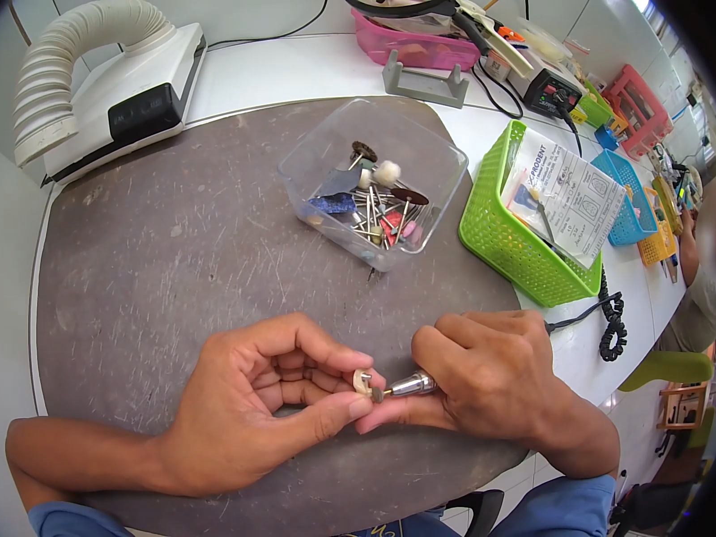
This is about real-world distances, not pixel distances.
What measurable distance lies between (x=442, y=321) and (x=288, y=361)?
93 millimetres

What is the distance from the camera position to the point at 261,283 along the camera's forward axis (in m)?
0.187

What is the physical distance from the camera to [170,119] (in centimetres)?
18.0

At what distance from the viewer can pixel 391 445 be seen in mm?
167

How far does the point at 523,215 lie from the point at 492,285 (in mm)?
66

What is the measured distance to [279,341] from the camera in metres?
0.124

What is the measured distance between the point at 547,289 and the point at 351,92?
0.288m

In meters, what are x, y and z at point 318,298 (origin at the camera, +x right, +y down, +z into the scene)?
(-0.027, 0.021, 0.190)

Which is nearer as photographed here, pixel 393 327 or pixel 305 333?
pixel 305 333

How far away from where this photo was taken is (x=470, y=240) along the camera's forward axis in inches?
8.21

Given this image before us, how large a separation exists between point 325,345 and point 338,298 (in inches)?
2.65

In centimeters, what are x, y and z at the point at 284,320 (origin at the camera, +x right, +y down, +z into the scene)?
(-3.5, 2.5, 12.8)

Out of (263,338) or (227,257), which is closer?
(263,338)

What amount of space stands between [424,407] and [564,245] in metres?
0.182

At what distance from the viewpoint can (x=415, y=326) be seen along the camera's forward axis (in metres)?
0.195

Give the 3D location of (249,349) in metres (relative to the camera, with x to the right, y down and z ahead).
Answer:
(-0.050, 0.038, 0.117)

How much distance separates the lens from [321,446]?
159 mm

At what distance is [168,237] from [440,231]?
22.6 cm

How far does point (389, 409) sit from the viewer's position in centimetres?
13.2

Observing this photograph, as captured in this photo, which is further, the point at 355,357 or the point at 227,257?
the point at 227,257

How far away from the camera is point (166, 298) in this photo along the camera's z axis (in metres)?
0.171
